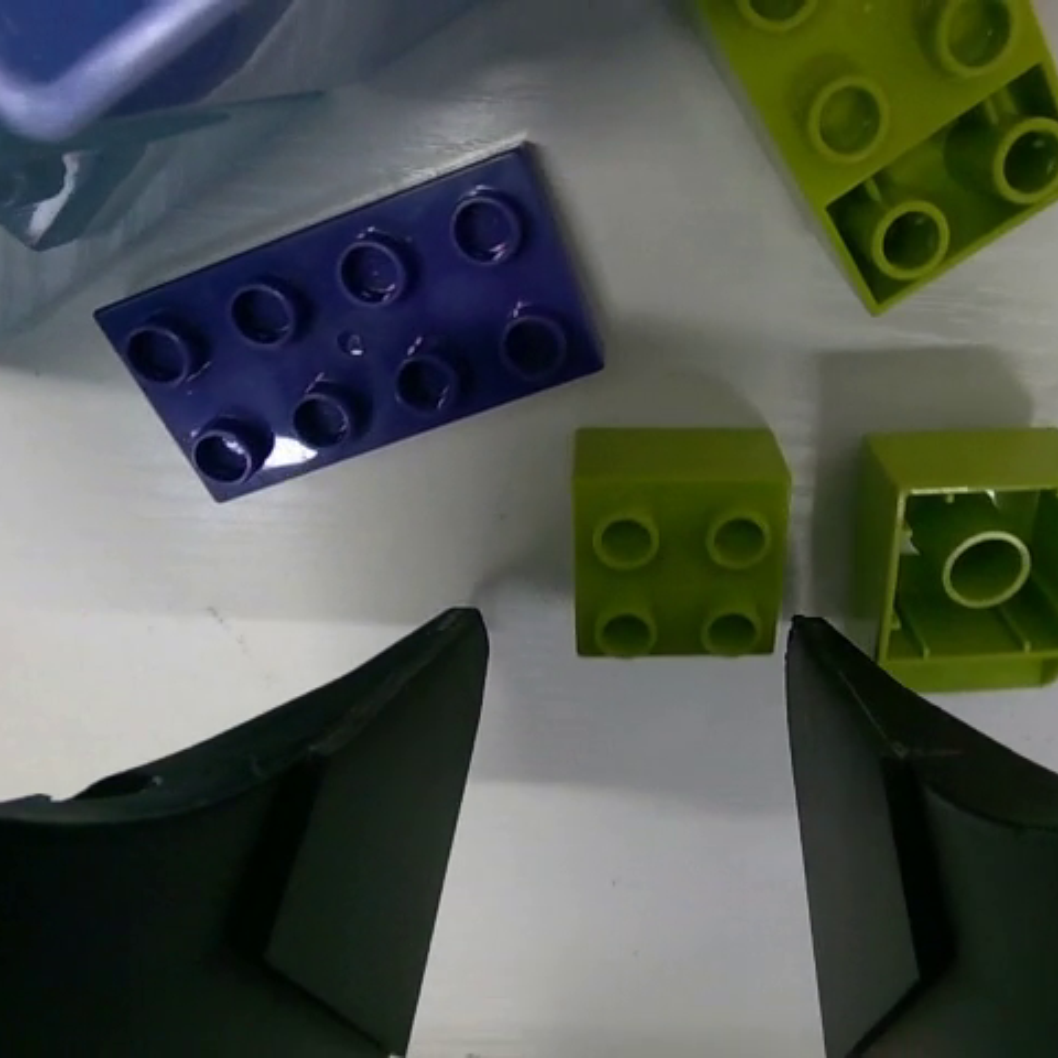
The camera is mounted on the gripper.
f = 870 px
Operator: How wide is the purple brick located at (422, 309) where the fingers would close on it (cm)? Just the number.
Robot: 3.0
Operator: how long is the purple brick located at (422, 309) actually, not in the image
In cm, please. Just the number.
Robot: 6.3
